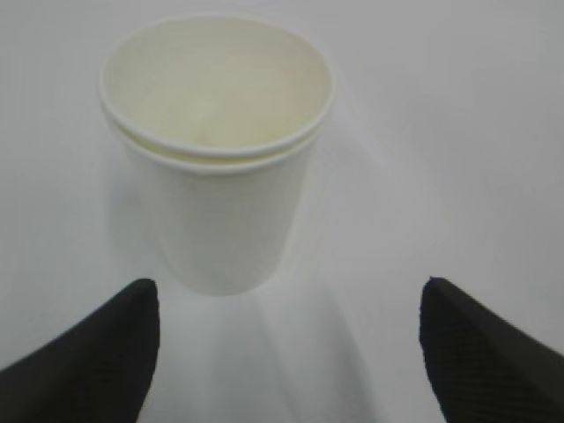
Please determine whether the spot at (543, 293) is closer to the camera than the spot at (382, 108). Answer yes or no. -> Yes.
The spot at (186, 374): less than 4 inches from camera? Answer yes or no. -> No.
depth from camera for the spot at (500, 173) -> 9.2 inches.
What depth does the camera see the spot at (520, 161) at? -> 9.5 inches.
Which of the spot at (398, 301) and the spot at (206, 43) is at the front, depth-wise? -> The spot at (206, 43).
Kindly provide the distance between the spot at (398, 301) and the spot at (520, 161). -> 4.9 inches.
